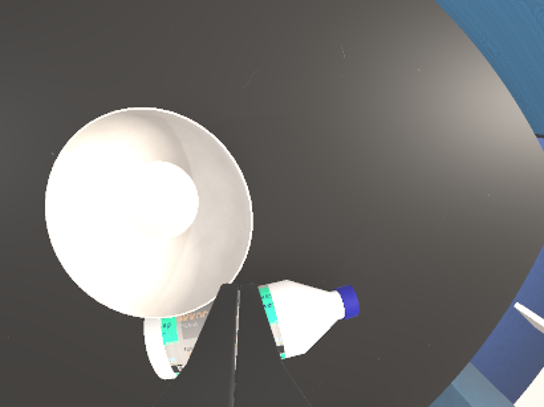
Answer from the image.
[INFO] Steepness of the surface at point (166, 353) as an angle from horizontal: 22°
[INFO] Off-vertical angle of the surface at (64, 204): 17°
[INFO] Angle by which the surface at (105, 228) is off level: 45°
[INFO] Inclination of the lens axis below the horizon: 73°
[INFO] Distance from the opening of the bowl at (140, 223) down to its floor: 2.4 inches
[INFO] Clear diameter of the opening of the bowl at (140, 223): 5.4 inches
